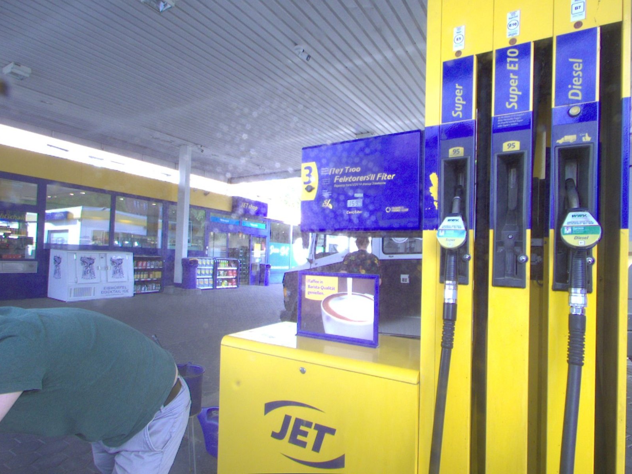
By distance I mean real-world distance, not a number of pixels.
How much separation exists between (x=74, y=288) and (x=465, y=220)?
10.2 meters

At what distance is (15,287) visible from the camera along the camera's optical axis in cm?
885

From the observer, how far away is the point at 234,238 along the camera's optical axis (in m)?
23.0

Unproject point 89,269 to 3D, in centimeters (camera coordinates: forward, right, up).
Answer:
(946, -571, -79)

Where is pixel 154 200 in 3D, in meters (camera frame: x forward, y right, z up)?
(12.24, -5.23, 1.14)

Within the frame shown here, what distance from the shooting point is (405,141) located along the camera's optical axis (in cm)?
149

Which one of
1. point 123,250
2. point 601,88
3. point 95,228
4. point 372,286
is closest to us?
point 601,88

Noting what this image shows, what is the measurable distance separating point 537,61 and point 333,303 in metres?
4.64

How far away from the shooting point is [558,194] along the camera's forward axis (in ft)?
4.04

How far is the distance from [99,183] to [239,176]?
23.6ft

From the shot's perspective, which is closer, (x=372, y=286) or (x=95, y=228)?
(x=372, y=286)

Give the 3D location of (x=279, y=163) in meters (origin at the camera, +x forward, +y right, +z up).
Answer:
(14.57, -1.40, 2.64)

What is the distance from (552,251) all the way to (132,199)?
43.3 ft

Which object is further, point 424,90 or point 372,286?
point 372,286

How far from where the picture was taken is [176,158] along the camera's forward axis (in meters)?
14.1

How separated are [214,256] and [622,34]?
14588mm

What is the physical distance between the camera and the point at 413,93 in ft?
3.92

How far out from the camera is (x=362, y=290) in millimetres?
4954

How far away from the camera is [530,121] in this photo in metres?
1.14

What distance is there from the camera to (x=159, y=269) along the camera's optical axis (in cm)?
1207

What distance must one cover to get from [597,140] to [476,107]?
0.37 m

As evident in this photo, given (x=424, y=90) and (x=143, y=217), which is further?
(x=143, y=217)

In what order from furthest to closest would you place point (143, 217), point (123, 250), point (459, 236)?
1. point (143, 217)
2. point (123, 250)
3. point (459, 236)
